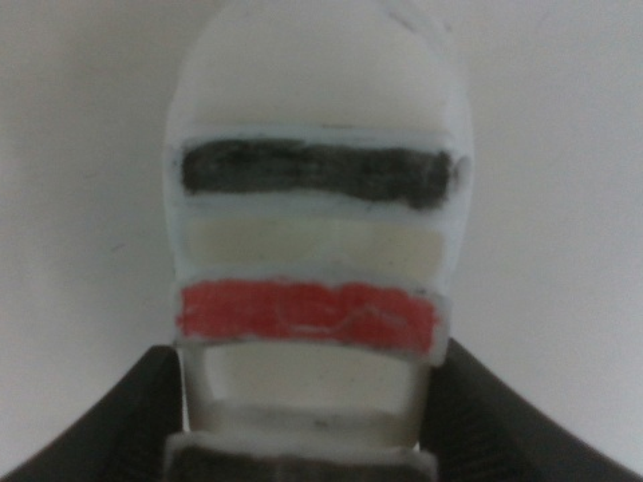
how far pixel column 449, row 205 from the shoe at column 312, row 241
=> 0.058 metres.
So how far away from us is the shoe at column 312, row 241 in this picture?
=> 0.103 metres.
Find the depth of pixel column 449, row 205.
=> 0.150 metres.
